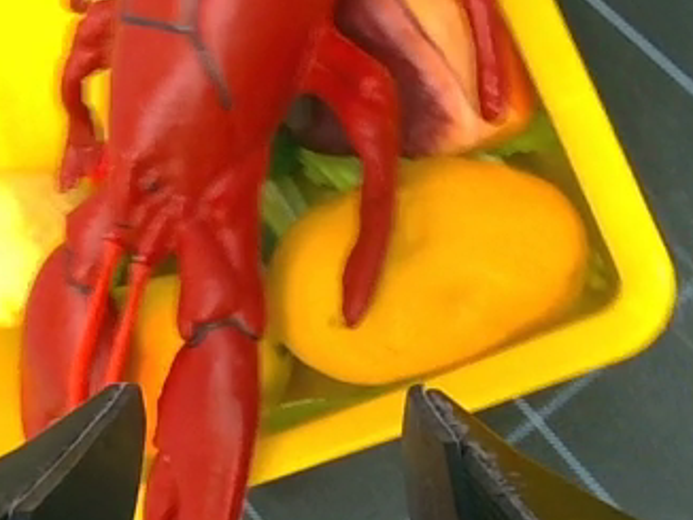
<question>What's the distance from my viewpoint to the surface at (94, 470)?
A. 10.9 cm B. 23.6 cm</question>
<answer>A. 10.9 cm</answer>
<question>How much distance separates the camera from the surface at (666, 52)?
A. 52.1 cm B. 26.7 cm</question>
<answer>B. 26.7 cm</answer>
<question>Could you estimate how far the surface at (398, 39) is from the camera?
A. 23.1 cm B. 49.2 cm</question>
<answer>A. 23.1 cm</answer>
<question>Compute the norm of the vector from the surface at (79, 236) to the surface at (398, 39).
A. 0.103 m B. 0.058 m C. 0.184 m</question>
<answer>A. 0.103 m</answer>
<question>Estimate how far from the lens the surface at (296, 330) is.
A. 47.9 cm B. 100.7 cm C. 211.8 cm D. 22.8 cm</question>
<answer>D. 22.8 cm</answer>
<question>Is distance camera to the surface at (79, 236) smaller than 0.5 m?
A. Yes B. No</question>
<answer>A. Yes</answer>
